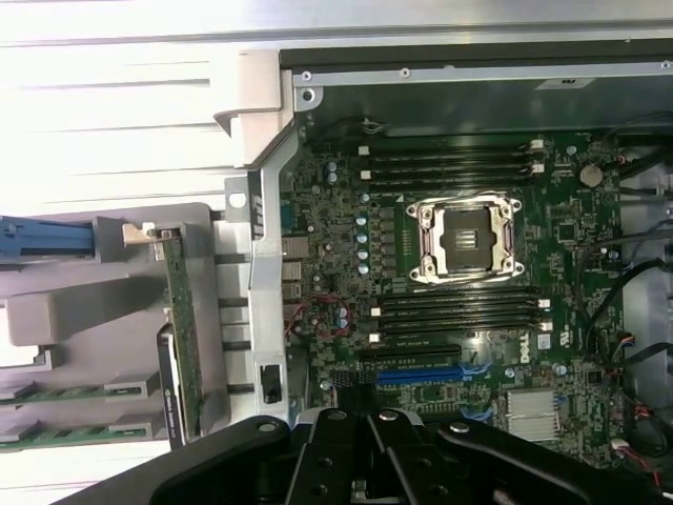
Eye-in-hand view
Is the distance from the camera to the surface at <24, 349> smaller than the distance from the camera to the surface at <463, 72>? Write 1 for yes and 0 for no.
0
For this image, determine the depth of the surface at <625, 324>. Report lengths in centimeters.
38.0
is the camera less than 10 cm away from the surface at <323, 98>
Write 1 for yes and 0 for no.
0
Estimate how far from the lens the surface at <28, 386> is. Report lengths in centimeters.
36.2
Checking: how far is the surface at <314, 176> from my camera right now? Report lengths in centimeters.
35.7
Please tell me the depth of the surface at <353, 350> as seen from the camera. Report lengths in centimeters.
36.3
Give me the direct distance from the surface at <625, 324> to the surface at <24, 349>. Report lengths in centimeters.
53.6
